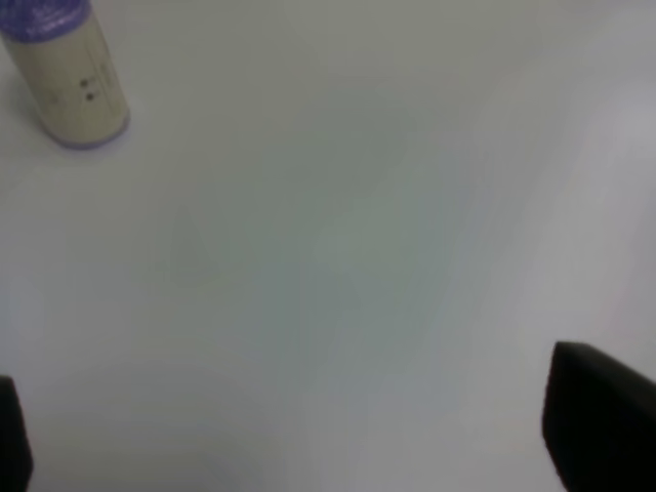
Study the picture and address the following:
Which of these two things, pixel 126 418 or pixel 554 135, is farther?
pixel 554 135

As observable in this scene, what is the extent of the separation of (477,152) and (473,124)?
0.04 m

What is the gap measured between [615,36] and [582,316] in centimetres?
34.9

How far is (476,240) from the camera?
0.49 metres

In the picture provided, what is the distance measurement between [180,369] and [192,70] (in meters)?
0.31

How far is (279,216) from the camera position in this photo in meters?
0.50

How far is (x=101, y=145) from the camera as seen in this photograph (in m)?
0.54

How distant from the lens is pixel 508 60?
62.0 cm

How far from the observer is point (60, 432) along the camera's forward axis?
1.294ft

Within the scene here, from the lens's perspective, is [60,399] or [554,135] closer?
[60,399]

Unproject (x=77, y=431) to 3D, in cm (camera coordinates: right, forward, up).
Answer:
(-16.0, 39.5, -10.7)

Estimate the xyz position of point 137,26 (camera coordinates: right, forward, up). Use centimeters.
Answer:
(-19.8, 64.0, 23.6)

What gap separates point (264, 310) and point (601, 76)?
0.41 metres

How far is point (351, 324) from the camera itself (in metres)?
0.44

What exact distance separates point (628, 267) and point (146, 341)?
35.7 cm

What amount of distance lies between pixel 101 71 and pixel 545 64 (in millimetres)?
409

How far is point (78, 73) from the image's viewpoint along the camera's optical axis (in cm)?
47.2

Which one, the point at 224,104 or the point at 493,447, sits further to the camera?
the point at 224,104

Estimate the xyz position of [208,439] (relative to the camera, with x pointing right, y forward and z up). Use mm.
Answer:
(-78, 393, -111)

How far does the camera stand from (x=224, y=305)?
0.45m

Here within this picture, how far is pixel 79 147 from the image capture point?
0.53 meters
